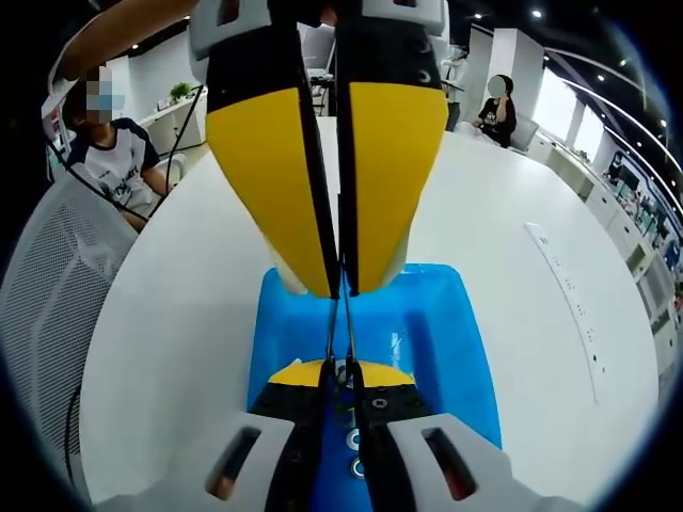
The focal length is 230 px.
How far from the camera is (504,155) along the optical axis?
0.51 m

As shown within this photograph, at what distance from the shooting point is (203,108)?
2.15 metres

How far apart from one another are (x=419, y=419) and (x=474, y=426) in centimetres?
6.9

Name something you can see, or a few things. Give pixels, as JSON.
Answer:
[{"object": "tweezers", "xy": [332, 321]}]

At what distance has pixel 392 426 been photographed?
0.176ft

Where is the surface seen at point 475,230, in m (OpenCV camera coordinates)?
(0.164, -0.036, 0.247)

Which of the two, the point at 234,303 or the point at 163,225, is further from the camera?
the point at 163,225

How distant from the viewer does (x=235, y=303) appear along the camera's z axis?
0.17 meters

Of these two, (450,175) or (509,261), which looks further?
(450,175)

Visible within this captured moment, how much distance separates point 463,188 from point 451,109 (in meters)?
2.13

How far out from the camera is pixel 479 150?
1.580ft

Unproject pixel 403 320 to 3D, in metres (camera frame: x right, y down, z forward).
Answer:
(0.045, 0.046, 0.164)

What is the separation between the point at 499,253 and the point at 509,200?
174 mm

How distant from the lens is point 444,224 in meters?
0.25

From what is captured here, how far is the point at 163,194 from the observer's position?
0.60m

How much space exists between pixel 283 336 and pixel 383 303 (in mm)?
75

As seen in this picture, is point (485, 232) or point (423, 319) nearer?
point (423, 319)

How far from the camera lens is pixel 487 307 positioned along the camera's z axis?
17.6 cm
